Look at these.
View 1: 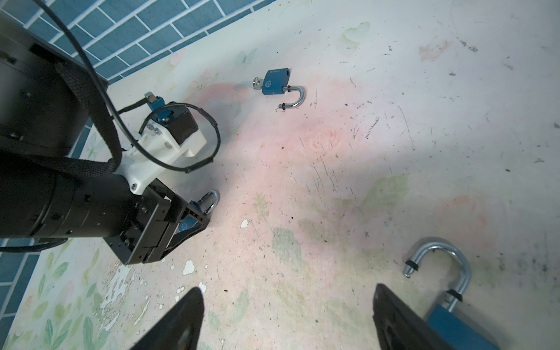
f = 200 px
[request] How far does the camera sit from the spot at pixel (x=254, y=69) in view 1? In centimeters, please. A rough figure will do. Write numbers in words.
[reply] Thirty-four centimetres.
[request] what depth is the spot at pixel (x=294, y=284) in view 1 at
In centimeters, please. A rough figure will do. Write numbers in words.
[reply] Twenty-one centimetres.
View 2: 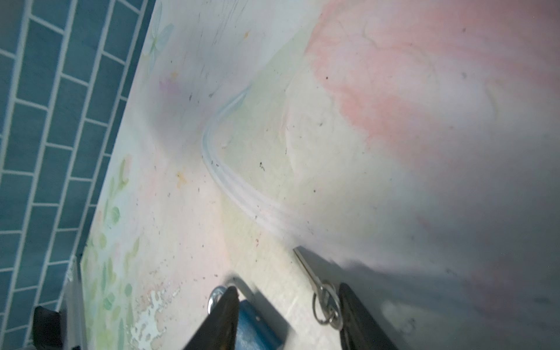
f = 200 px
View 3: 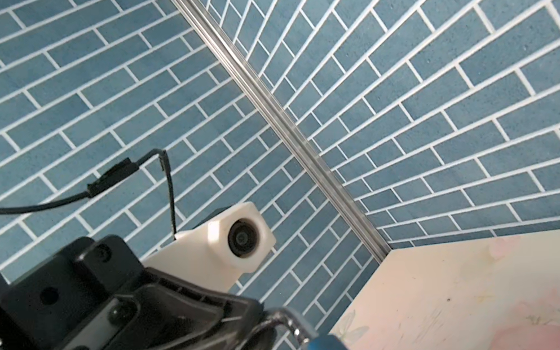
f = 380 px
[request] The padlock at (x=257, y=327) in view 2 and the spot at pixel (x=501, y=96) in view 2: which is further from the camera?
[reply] The padlock at (x=257, y=327) in view 2.
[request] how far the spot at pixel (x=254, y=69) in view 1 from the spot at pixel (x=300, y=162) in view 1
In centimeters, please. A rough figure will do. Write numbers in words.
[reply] Twenty centimetres.
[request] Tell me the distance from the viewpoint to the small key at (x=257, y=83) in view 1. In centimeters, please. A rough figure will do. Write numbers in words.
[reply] Thirty-two centimetres.
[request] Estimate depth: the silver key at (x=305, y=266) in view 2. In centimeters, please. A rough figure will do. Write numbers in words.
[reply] Eleven centimetres.
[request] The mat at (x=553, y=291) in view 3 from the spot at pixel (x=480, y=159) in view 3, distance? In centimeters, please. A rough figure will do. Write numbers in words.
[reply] Nineteen centimetres.
